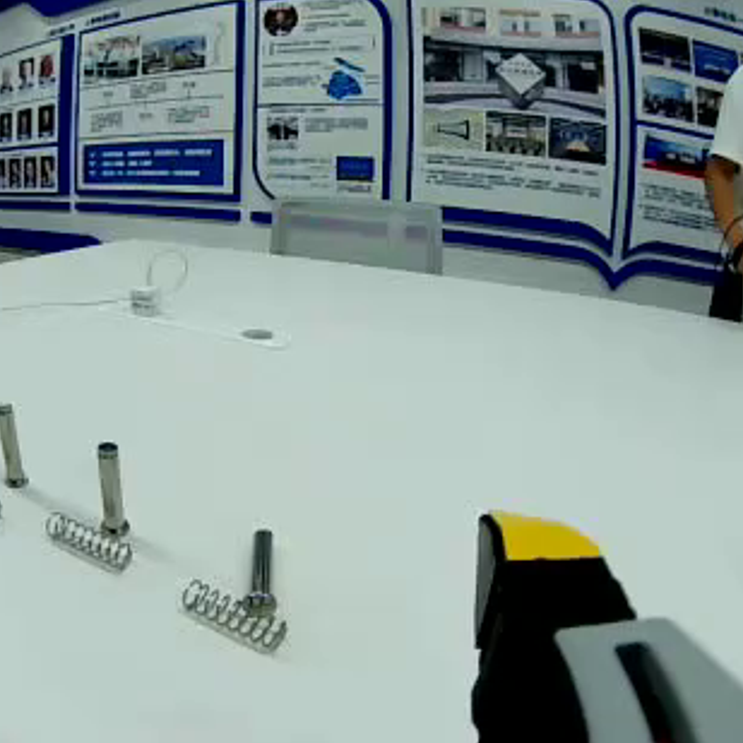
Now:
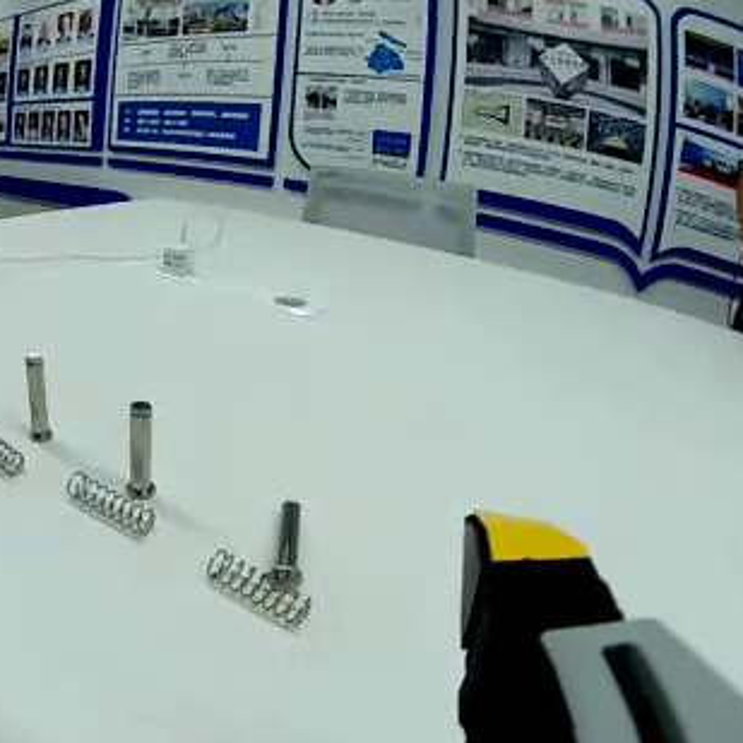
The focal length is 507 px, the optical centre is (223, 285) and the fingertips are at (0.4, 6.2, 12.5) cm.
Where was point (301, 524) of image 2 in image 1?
[274, 551]
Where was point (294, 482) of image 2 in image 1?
[265, 507]
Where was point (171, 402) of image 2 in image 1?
[142, 441]
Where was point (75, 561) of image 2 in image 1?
[55, 597]
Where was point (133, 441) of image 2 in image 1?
[103, 481]
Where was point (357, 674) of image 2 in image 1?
[337, 691]
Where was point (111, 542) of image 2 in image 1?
[91, 577]
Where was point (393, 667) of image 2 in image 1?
[373, 682]
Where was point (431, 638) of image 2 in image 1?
[411, 652]
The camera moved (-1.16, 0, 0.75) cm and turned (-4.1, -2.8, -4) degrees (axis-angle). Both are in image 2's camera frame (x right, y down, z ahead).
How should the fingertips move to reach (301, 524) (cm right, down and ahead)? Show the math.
Same point in image 1: (274, 551)
Lens distortion: too large to triangulate
Depth by eye ≈ 25.4 cm
Right of the camera ≈ 4.3 cm
Down from the camera ≈ 13.1 cm
From the fingertips = (right, down, depth) - fingertips = (4.3, 13.1, 25.4) - (0.4, 6.2, 12.5) = (3.9, 6.9, 12.9) cm
Between the fingers? no
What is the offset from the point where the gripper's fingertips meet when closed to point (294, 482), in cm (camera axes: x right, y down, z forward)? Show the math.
Same point in image 1: (265, 507)
Lens distortion: too large to triangulate
Depth by eye ≈ 29.0 cm
Right of the camera ≈ 4.3 cm
Down from the camera ≈ 12.0 cm
From the fingertips = (right, down, depth) - fingertips = (4.3, 12.0, 29.0) - (0.4, 6.2, 12.5) = (3.9, 5.8, 16.5) cm
Between the fingers? no
